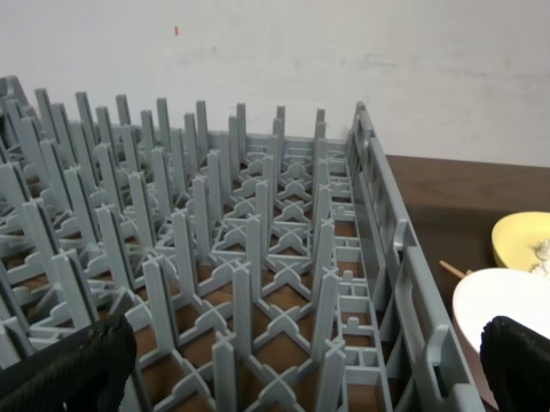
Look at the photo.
lateral delta fingertips to the plate near (521,230)
[A] 24.7 cm to the right
[B] 24.7 cm to the left
Answer: [A] 24.7 cm to the right
What is the depth gap between the gripper fingertips and the plate near (521,230), along the approach direction only?
[A] 89.0 cm
[B] 51.2 cm
[C] 16.9 cm
[D] 29.5 cm
Answer: [D] 29.5 cm
Figure out the distance from the fingertips to the white bowl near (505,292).
[A] 26.3 cm
[B] 15.9 cm
Answer: [A] 26.3 cm
